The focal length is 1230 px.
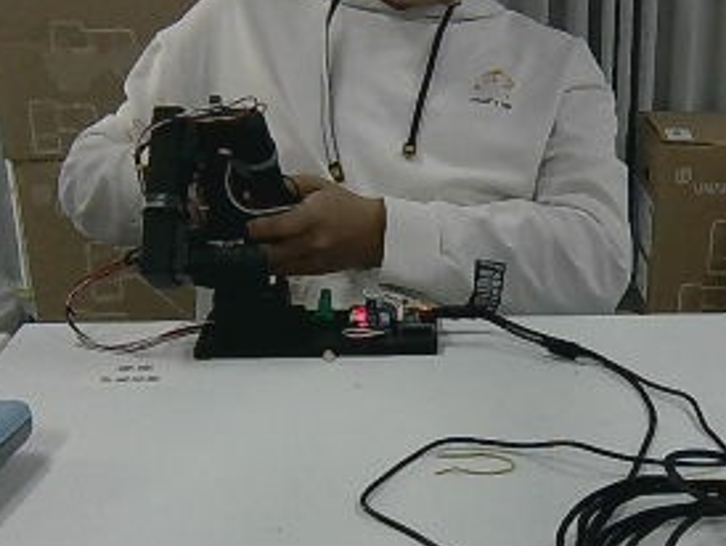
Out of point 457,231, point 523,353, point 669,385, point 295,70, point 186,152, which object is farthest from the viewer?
point 295,70

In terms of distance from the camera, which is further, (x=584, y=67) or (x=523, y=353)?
(x=584, y=67)

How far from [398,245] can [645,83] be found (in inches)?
84.73

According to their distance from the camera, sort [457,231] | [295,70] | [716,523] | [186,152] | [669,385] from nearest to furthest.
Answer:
[716,523], [669,385], [186,152], [457,231], [295,70]

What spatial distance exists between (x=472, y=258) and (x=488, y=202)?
8.3 cm

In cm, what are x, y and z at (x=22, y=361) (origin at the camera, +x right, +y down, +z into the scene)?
(-26.9, 7.3, 102.8)

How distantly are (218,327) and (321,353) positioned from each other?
0.09 m

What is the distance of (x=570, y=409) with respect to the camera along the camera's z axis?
0.90 meters

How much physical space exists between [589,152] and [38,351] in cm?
62.0

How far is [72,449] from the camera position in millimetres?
873

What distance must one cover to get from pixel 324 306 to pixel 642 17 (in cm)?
232.3

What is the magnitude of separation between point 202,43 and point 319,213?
31.3cm

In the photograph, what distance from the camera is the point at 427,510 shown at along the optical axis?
0.77 metres

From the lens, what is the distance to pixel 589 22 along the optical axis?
3.17 m

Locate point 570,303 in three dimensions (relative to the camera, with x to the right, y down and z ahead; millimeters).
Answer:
(215, 30, 1269)

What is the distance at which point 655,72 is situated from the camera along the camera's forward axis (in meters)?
3.23

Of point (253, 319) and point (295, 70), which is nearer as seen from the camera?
point (253, 319)

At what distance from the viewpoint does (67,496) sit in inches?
31.72

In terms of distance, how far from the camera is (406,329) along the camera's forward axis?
102.5cm

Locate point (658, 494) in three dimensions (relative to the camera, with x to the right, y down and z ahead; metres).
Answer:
(0.184, 0.138, 0.750)

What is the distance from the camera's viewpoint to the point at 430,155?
4.354ft

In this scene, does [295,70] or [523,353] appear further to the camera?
[295,70]

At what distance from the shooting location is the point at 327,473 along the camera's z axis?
0.82m
